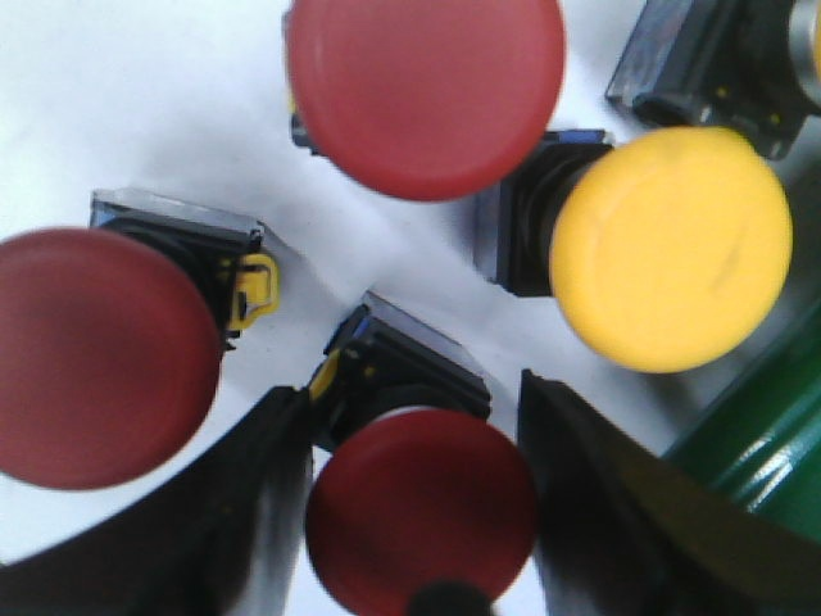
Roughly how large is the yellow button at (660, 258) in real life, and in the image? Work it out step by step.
True span ≈ 3.8 cm
Endpoints: (576, 331), (768, 167)
Span in the image = √((768 - 576)² + (331 - 167)²) = 253 px
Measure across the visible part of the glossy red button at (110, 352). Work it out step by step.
True span ≈ 3.7 cm
Endpoints: (110, 232), (110, 484)
Span in the image = 484 - 232 = 252 px
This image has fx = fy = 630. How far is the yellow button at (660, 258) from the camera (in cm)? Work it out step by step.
Distance = focal length × true span / span in the image = 630 × 3.8 / 253 = 9.5 cm
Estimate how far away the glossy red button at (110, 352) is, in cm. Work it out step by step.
Distance = focal length × true span / span in the image = 630 × 3.7 / 252 = 9.2 cm
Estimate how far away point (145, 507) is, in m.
0.075
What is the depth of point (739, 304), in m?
0.099
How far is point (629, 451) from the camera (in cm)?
9.2
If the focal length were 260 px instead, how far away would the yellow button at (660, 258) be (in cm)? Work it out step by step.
Distance = focal length × true span / span in the image = 260 × 3.8 / 253 = 3.9 cm
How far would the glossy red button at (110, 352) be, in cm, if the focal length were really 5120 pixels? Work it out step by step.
Distance = focal length × true span / span in the image = 5120 × 3.7 / 252 = 75.2 cm
